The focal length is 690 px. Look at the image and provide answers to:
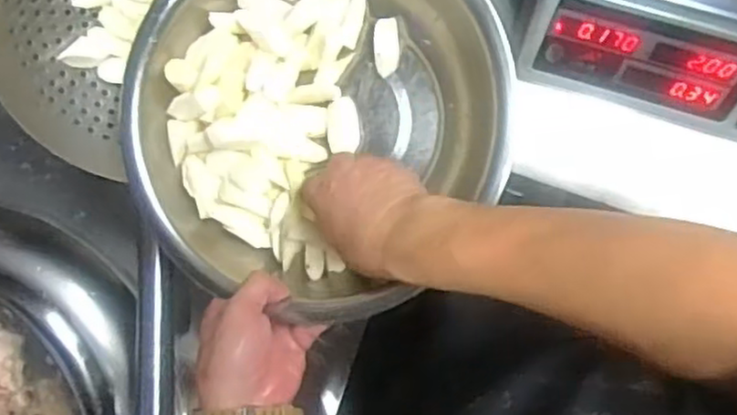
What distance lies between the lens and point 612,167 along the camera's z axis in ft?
3.15

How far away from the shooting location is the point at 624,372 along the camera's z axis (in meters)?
0.40

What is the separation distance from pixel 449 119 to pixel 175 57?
0.24 metres

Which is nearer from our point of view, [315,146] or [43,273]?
[315,146]

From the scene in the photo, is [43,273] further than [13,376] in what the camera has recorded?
Yes

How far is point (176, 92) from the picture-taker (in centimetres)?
59.7

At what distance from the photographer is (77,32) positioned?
61.4cm

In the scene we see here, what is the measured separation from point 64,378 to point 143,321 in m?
0.08

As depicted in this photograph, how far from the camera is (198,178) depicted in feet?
1.96

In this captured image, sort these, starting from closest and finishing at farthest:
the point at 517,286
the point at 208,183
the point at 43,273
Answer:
the point at 517,286
the point at 208,183
the point at 43,273

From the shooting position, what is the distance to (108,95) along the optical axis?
63.2 cm

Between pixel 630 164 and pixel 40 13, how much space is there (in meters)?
0.74

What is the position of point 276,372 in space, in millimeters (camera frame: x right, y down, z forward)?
(-67, 119, 511)

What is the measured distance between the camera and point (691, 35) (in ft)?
1.87

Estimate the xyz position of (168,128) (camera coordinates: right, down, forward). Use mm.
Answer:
(-174, -70, 598)

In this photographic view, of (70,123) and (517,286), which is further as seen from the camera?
(70,123)

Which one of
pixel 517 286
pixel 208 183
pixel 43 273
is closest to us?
pixel 517 286

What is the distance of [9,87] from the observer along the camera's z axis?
1.848 ft

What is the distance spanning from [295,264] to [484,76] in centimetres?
22.4

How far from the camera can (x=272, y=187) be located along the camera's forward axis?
593 mm

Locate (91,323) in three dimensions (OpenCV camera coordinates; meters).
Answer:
(-0.272, 0.112, 0.685)

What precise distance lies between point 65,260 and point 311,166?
28.0 centimetres

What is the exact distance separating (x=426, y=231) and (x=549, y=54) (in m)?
0.26
